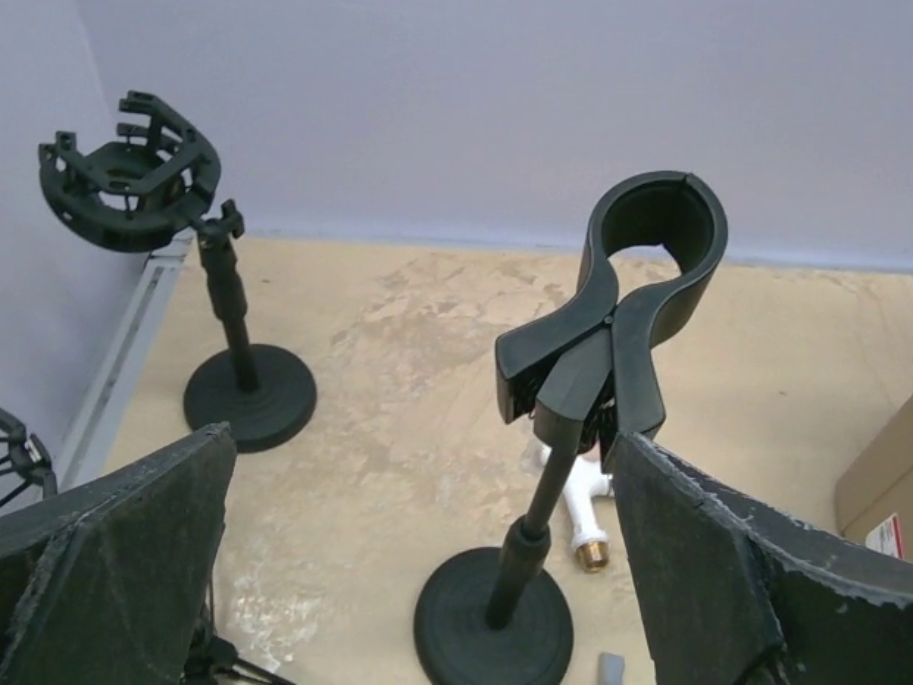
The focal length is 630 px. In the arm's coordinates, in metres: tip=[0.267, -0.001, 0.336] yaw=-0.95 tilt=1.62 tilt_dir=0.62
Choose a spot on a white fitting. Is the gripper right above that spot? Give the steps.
White fitting: at (584, 485)
Going straight down, the gripper lands: below the picture
Offset right in the picture ~ 0.133 m
Offset up in the picture ~ 0.179 m
Picture right, in the arm's axes = (cos(yaw), sin(yaw)) = (cos(-0.95), sin(-0.95)) = (0.582, -0.813)
Picture up, in the arm's axes = (-sin(yaw), cos(yaw)) = (0.813, 0.582)
Move = offset right * picture right + offset up * picture up = 0.133 * (0.582, -0.813) + 0.179 * (0.813, 0.582) = (0.223, -0.004) m
Target = tip + move = (0.267, -0.001) + (0.223, -0.004) = (0.490, -0.005) m
Length of the move = sqrt(0.223**2 + (-0.004)**2) = 0.223 m
Lined up (within 0.02 m)? 0.223 >= 0.02, so no
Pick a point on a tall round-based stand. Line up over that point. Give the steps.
Tall round-based stand: at (252, 390)
Going straight down, the gripper lands: below the picture
Offset right in the picture ~ -0.140 m
Offset up in the picture ~ 0.254 m
Picture right, in the arm's axes = (cos(yaw), sin(yaw)) = (cos(-0.95), sin(-0.95)) = (0.582, -0.813)
Picture up, in the arm's axes = (-sin(yaw), cos(yaw)) = (0.813, 0.582)
Move = offset right * picture right + offset up * picture up = -0.140 * (0.582, -0.813) + 0.254 * (0.813, 0.582) = (0.125, 0.262) m
Target = tip + move = (0.267, -0.001) + (0.125, 0.262) = (0.392, 0.261) m
Length of the move = sqrt(0.125**2 + 0.262**2) = 0.290 m
Lined up already (within 0.02 m)? 0.290 >= 0.02, so no
